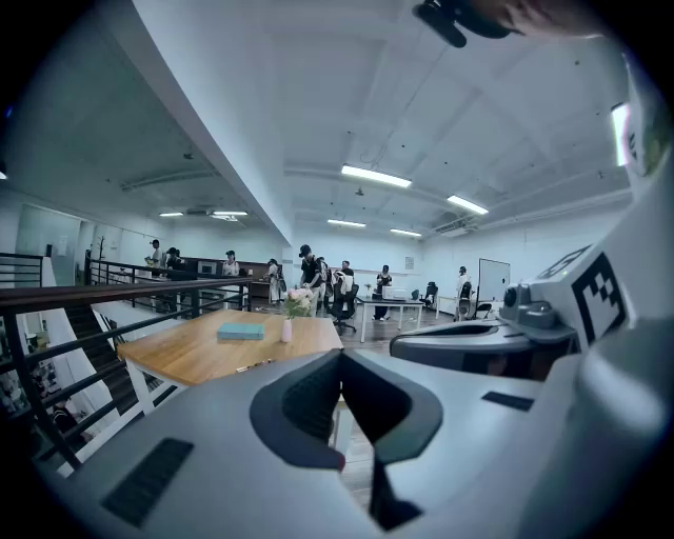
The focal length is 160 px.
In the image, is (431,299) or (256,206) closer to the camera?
(256,206)

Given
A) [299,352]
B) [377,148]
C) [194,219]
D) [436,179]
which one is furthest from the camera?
[194,219]

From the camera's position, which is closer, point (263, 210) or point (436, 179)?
point (263, 210)

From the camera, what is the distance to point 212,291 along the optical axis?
7.663ft

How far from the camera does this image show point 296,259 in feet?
17.86

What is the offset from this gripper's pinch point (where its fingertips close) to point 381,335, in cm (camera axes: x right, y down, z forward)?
(88.6, 126.0, 283.9)

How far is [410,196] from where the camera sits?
353.6 cm

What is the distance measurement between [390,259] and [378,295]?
286.7cm

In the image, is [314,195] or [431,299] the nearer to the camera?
[314,195]

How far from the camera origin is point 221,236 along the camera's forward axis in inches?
196.78

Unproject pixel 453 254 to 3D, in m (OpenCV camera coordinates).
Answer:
(3.910, -0.504, 4.611)

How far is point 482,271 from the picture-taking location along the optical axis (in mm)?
2442

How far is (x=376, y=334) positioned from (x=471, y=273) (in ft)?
11.37

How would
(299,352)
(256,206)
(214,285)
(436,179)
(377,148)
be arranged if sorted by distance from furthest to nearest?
(436,179) → (377,148) → (256,206) → (214,285) → (299,352)

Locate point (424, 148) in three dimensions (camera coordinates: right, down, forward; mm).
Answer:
(1634, -2233, 2296)

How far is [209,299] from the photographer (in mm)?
2596

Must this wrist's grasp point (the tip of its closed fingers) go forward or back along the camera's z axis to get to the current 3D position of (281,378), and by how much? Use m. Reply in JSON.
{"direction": "back", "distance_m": 0.046}

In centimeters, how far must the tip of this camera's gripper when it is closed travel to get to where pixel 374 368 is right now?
3.8

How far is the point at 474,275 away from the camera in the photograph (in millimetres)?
3717

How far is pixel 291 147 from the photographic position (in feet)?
8.49

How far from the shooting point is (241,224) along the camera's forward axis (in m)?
5.11

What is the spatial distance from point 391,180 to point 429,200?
2.02 m

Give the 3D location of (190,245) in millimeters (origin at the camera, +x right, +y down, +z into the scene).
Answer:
(-5503, -883, 4682)

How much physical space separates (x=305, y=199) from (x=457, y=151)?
3.87 meters

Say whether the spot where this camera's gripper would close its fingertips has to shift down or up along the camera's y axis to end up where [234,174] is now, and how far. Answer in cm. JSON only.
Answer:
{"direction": "up", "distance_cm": 106.0}

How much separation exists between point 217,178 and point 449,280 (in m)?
7.44

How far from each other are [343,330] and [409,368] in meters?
3.39
